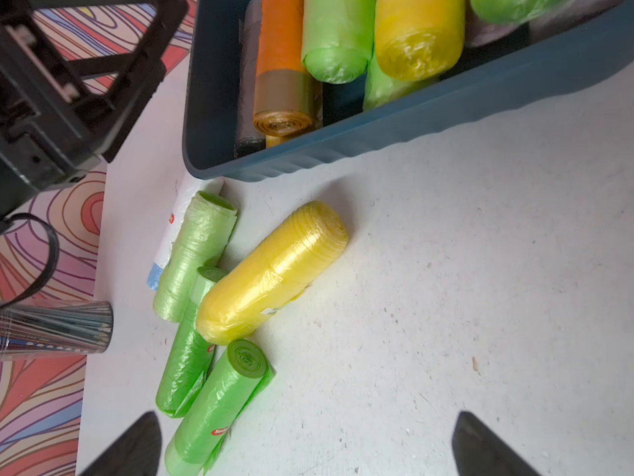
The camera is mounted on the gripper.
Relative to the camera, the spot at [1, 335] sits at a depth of 439 millimeters.
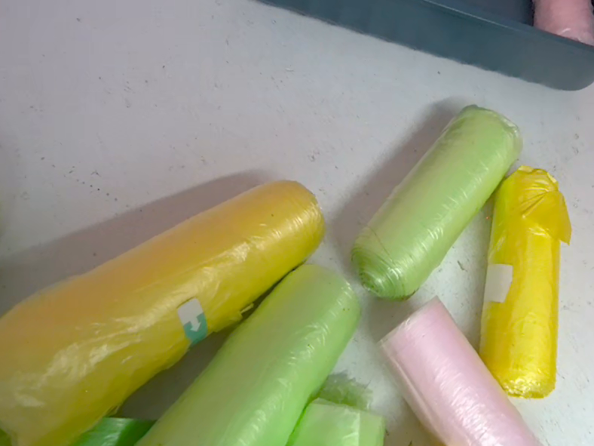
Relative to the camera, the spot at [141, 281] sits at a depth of 255 millimeters.
